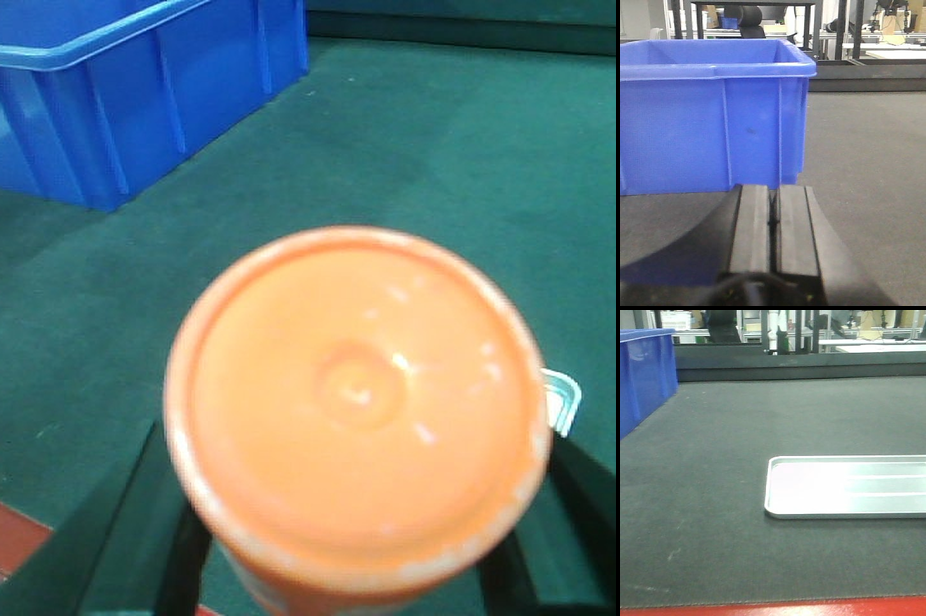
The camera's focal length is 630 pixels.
Input: How far from the camera would you say pixel (575, 345) is, in inches?
Output: Roughly 18.1 inches from the viewpoint.
Input: Depth of the orange capacitor located at (357, 411) from the viewer, in inches?
Output: I'd estimate 3.2 inches.
Input: Let me check the distance from the orange capacitor located at (357, 411) to pixel (252, 429). Answer in inches.
Output: 0.5 inches or so.
Input: Compute the depth of pixel (252, 429) in camera coordinates. Answer in inches.
Output: Estimated at 3.1 inches.
